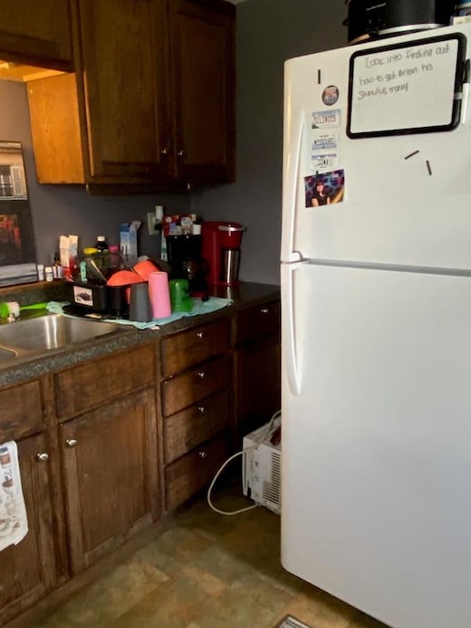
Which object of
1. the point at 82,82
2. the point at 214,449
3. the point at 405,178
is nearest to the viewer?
the point at 405,178

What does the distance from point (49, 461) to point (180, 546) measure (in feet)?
2.42

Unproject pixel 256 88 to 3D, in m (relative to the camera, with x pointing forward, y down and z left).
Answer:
(2.62, -1.09, -0.10)

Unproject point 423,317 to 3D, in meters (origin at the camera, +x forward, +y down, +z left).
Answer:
(1.43, 0.01, -0.49)

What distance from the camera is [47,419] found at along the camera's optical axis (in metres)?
1.66

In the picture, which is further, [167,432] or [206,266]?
[206,266]

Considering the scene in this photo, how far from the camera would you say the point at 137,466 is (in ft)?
6.59

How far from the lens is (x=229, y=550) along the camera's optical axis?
2121 mm

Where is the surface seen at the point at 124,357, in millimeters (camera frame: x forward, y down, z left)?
(1882, 152, 388)

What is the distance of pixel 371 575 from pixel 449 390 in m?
0.66

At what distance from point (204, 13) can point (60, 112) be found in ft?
2.83

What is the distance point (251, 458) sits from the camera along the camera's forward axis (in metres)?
2.35

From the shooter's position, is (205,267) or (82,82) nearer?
(82,82)

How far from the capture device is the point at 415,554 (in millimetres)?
1559

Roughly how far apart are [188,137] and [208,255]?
0.59 meters

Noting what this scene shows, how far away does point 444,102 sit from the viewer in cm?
130

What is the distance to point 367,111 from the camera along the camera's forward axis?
142cm

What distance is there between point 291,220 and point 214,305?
2.56 ft

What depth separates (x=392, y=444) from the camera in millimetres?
1540

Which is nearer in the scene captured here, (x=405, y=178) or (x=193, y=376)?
(x=405, y=178)

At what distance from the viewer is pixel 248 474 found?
93.9 inches

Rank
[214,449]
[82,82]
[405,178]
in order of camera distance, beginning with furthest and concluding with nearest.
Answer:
1. [214,449]
2. [82,82]
3. [405,178]

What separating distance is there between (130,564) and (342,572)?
81cm
